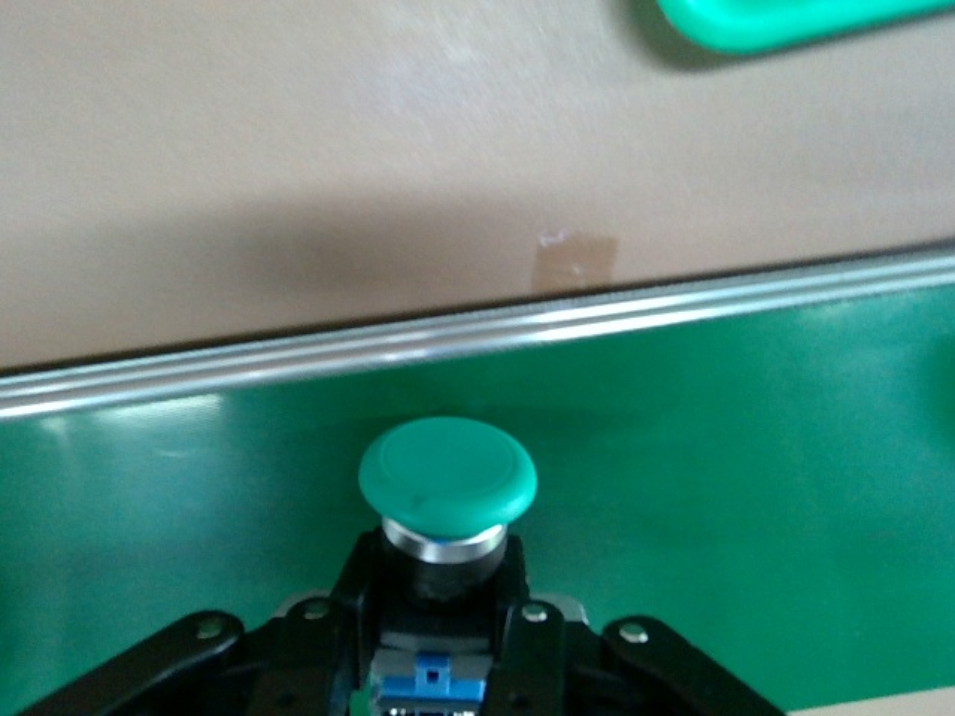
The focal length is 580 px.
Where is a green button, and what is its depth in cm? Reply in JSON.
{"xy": [452, 478], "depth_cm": 12.8}
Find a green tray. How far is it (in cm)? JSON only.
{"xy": [727, 26], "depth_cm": 16.3}
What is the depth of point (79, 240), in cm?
19.4
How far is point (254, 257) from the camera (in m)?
0.201
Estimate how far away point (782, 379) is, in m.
0.154
